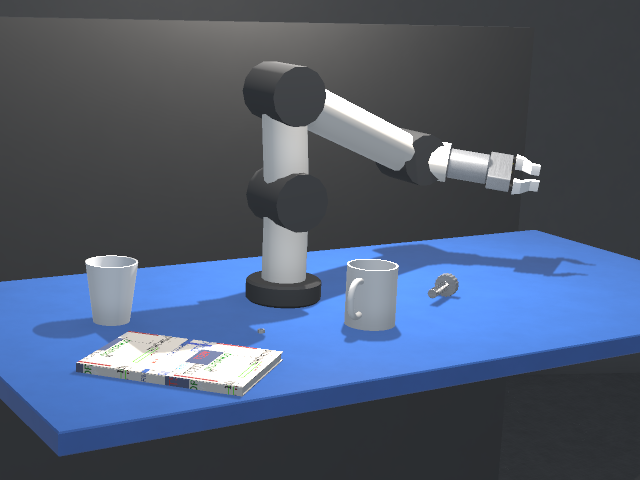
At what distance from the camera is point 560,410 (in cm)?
423.9

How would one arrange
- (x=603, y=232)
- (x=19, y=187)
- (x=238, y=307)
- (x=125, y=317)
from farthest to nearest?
(x=603, y=232), (x=19, y=187), (x=238, y=307), (x=125, y=317)

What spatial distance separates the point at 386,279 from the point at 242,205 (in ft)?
1.838

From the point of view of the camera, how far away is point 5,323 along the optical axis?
1768mm

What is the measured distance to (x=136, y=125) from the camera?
213.9 cm

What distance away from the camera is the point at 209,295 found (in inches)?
77.52

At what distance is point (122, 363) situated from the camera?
5.164 ft

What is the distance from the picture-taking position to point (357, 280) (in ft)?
5.850

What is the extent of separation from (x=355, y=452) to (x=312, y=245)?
479 millimetres

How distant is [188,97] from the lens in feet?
7.159

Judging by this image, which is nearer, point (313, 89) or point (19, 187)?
point (313, 89)

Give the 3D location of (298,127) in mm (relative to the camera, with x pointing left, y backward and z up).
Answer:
(33, -1876, 175)

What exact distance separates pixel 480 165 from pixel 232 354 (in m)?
0.747

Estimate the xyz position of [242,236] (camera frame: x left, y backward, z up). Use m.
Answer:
(0.148, -2.302, 0.007)

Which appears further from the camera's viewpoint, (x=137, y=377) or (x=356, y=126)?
(x=356, y=126)

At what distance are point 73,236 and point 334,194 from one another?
0.544 m

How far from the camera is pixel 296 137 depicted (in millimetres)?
1878
